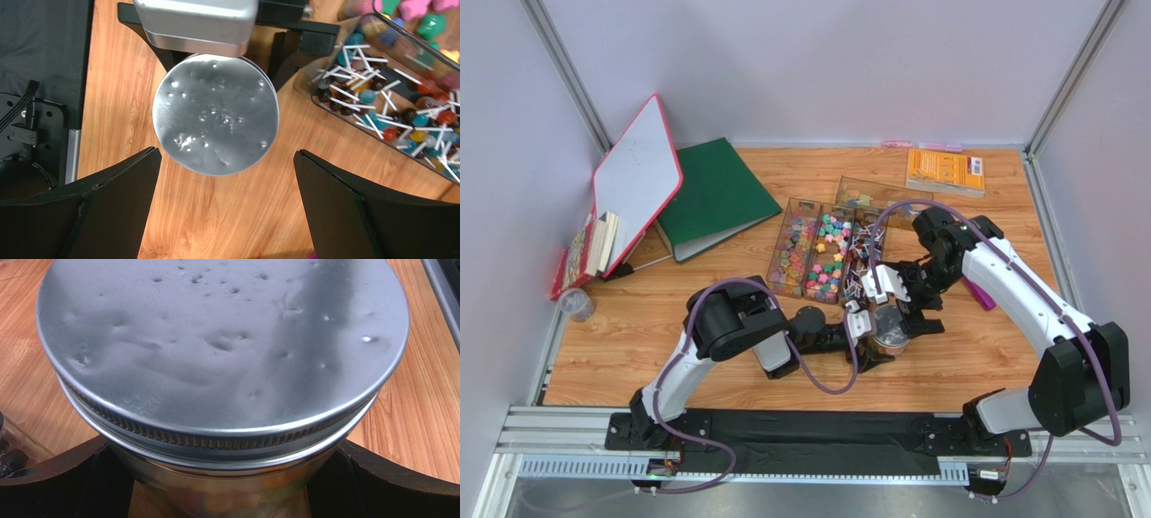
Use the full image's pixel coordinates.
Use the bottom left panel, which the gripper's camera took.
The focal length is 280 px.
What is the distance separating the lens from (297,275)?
6.8 cm

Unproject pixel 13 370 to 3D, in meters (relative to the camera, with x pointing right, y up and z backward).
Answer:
(-0.142, 0.012, -0.180)

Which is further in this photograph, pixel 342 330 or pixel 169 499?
pixel 169 499

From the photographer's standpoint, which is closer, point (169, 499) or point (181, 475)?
point (181, 475)

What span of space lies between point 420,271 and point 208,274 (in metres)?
0.250

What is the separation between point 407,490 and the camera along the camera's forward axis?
0.211ft

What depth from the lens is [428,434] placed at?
0.155 metres

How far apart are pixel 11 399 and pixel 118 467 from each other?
4.27 inches

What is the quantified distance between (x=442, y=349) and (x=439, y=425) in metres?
0.061

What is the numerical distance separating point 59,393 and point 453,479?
222 mm

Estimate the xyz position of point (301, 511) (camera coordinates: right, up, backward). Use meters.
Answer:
(0.034, -0.058, -0.133)

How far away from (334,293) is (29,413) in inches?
6.92

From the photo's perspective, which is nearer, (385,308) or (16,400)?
(385,308)

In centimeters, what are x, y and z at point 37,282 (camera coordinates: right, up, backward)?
(-16.5, 9.0, -23.4)

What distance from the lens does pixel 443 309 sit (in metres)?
0.213

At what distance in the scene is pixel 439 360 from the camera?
0.185 m

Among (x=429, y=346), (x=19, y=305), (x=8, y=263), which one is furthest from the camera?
(x=8, y=263)

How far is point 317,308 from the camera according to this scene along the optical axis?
0.205 ft

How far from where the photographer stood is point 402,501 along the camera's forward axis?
66mm

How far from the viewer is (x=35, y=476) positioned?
71 millimetres

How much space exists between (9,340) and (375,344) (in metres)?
0.234

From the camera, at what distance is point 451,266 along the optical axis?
231mm

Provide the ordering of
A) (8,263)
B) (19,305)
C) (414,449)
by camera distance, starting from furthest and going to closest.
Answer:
(8,263) > (19,305) > (414,449)
